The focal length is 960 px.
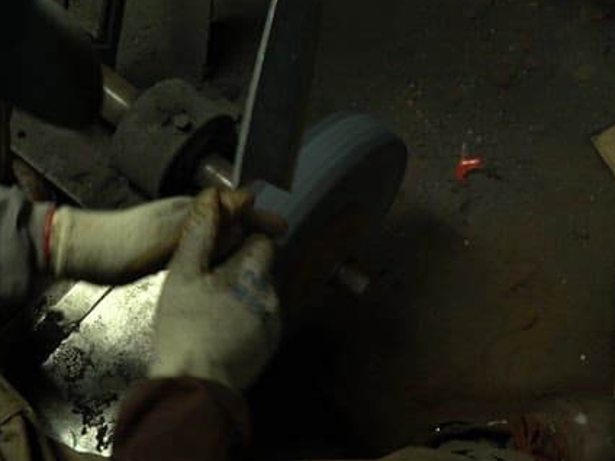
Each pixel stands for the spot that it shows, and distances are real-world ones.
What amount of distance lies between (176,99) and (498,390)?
0.97 metres

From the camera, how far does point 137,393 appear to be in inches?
49.9

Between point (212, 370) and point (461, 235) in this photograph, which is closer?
point (212, 370)

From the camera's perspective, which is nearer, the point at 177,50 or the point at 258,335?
the point at 258,335

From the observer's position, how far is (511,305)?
87.2 inches

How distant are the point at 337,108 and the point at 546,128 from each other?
0.52 m

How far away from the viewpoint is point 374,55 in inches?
96.7

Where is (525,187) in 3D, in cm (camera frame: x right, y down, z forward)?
(53, -10, 231)

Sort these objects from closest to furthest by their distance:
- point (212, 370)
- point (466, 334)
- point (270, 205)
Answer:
point (212, 370), point (270, 205), point (466, 334)

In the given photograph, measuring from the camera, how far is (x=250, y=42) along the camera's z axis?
98.0 inches

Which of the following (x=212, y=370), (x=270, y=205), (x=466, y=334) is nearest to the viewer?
(x=212, y=370)

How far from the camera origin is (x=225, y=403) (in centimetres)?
128

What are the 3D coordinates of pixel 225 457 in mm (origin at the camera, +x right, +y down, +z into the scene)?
(-106, 295, 1247)

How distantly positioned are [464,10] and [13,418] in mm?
1626

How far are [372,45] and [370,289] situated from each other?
651 millimetres

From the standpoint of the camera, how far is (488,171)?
2334mm

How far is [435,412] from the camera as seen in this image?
83.7 inches

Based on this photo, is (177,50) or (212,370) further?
(177,50)

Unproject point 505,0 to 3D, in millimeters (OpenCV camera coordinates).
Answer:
(514, -597, 2460)

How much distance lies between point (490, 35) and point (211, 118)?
0.97 meters

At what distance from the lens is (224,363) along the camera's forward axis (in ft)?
4.63

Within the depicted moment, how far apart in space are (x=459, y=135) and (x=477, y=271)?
0.35 m

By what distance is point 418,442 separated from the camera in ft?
6.65
